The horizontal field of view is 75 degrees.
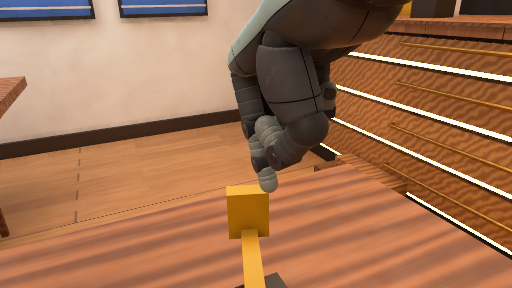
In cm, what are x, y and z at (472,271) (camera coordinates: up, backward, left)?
(-18.3, -48.0, -31.1)

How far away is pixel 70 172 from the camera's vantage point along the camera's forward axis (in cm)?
254.0

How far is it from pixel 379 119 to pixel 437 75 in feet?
1.516

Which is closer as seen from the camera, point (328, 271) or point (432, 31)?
point (328, 271)

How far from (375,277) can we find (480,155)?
4.387 ft

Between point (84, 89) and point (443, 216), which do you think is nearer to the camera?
point (443, 216)

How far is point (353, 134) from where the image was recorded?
2272 mm

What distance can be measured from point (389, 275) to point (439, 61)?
4.741 ft

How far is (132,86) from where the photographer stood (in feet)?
10.022

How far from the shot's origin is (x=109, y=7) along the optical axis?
276.9 centimetres

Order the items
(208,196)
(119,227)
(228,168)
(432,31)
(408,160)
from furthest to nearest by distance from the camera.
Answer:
(228,168), (208,196), (408,160), (432,31), (119,227)

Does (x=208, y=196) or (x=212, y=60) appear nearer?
(x=208, y=196)

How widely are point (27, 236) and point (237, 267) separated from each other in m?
1.836

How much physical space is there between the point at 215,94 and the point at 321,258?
3032 mm

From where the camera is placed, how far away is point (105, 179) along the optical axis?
7.953 ft

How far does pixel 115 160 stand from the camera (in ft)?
8.944

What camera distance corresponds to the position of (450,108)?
5.233ft

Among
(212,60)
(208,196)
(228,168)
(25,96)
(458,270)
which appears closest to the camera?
(458,270)

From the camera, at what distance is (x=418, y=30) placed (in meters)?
1.649

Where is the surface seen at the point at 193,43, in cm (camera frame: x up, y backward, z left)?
(94.9, -315.5, 59.0)

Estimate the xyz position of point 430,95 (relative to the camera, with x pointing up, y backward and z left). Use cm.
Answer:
(24.4, -168.1, -87.8)

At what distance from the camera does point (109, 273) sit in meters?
0.491

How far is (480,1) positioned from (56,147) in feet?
11.919
